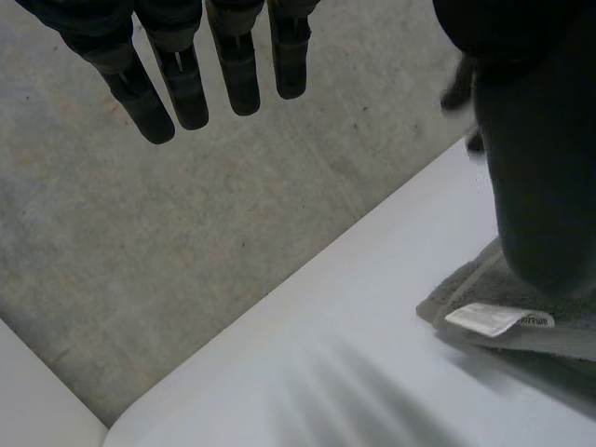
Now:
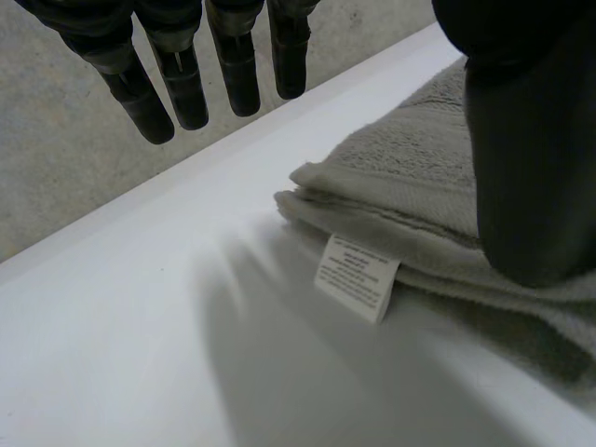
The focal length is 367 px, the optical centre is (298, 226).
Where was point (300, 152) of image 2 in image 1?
[416, 262]
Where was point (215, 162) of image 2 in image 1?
[326, 279]
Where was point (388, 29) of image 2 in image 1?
[448, 133]
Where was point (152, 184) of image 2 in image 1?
[267, 306]
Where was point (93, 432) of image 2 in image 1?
out of view
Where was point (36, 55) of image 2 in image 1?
[169, 212]
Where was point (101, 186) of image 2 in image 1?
[219, 313]
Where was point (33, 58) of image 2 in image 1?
[167, 215]
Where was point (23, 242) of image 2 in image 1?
[157, 375]
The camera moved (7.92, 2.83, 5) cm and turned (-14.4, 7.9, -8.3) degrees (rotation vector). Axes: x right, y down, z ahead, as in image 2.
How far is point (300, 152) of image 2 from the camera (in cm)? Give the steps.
Same point in image 1: (416, 262)
Lens distortion: small
Corrected for the turn = (416, 262) rotated by (14.4, -7.9, 8.3) degrees = (363, 182)
Disparity in x = 363 − 300 = 63 px
Pixels from centre = 363 − 298 = 65 px
Depth = (focal length × move right − pixels from centre × move ahead) / disparity = (367 × 7.92 − 65 × 5) / 63 = (2906.64 − 325) / 63 = 2581.64 / 63 = 41.0 cm
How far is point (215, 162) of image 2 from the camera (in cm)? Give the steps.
Same point in image 1: (326, 279)
Lens distortion: small
Corrected for the turn = (326, 279) rotated by (14.4, -7.9, 8.3) degrees = (274, 186)
Disparity in x = 274 − 215 = 59 px
Pixels from centre = 274 − 298 = -24 px
Depth = (focal length × move right − pixels from centre × move ahead) / disparity = (367 × 7.92 − (-24) × 5) / 59 = (2906.64 − (-120)) / 59 = 3026.64 / 59 = 51.3 cm
